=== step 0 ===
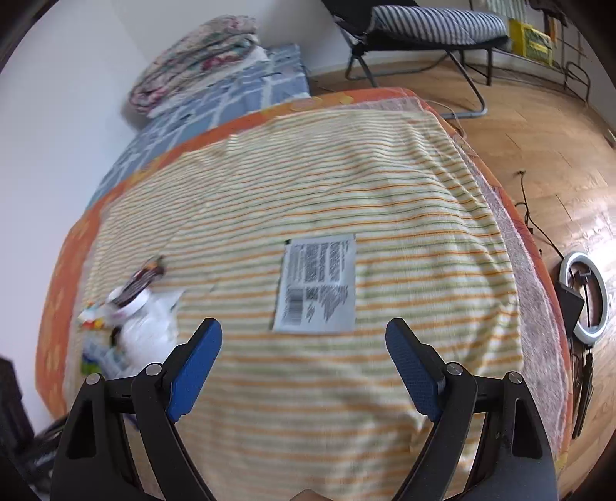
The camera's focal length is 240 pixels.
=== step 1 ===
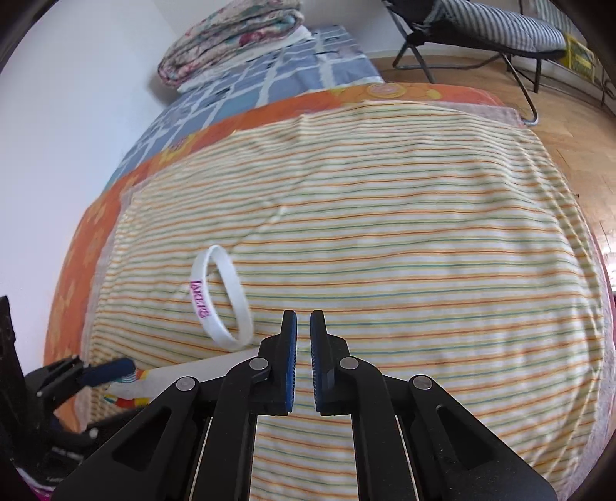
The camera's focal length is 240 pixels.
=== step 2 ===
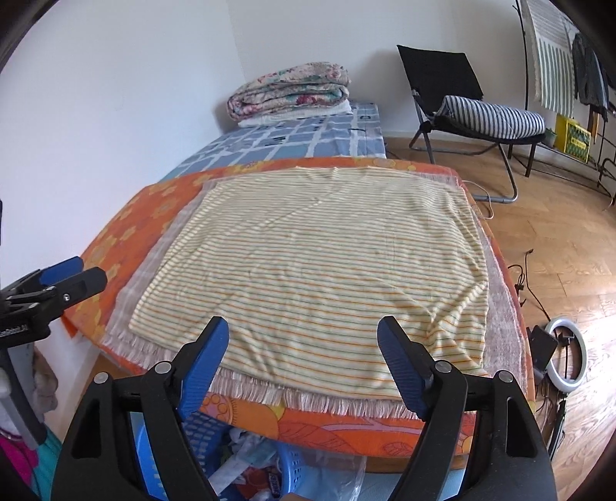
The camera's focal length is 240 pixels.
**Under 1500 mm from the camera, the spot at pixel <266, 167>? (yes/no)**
yes

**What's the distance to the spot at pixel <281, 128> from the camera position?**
about 1082 mm

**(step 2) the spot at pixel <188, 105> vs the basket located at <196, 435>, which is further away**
the spot at pixel <188, 105>

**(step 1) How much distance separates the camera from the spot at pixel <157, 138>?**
about 589 mm

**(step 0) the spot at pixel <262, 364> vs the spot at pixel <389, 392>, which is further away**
the spot at pixel <262, 364>

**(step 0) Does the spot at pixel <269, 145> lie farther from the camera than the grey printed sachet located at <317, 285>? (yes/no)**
yes

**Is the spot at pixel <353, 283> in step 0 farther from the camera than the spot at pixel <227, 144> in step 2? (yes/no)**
no

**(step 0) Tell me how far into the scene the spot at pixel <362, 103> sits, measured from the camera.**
about 290 mm

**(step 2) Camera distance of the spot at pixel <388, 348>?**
about 95 mm

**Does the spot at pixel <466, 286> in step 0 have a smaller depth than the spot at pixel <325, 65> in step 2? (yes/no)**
yes

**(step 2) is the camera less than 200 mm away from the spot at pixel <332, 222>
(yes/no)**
no

